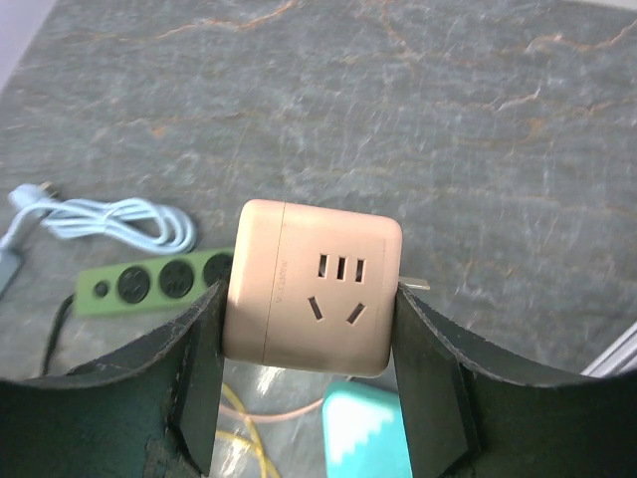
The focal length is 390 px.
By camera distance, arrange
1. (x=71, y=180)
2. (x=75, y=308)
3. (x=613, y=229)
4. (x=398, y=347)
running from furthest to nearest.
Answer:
1. (x=71, y=180)
2. (x=75, y=308)
3. (x=613, y=229)
4. (x=398, y=347)

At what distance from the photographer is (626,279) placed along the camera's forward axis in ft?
0.995

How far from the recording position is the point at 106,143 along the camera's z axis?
1.475ft

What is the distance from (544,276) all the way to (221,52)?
1.334 ft

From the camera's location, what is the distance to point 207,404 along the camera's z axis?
0.111 meters

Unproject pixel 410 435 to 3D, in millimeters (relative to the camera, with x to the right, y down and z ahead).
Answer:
(29, 60, 118)

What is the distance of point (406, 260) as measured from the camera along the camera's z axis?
0.344 m

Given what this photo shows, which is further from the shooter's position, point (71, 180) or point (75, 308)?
point (71, 180)

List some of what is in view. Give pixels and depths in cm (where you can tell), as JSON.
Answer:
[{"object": "coiled white cable", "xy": [119, 222]}, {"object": "metal prong", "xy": [416, 284]}, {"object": "peach cube adapter", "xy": [311, 299], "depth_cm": 12.9}, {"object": "green power strip", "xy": [159, 284], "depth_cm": 35.5}]

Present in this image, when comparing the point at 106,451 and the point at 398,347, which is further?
the point at 398,347

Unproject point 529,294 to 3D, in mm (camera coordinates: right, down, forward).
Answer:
(173, 44, 316)

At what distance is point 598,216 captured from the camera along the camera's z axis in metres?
0.319

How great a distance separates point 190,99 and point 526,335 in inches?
16.17

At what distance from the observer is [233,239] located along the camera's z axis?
38.5 cm

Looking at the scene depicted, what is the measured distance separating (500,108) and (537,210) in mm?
103

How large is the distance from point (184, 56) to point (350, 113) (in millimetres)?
220

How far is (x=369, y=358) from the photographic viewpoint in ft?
0.420

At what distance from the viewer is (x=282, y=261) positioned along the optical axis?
0.129 m
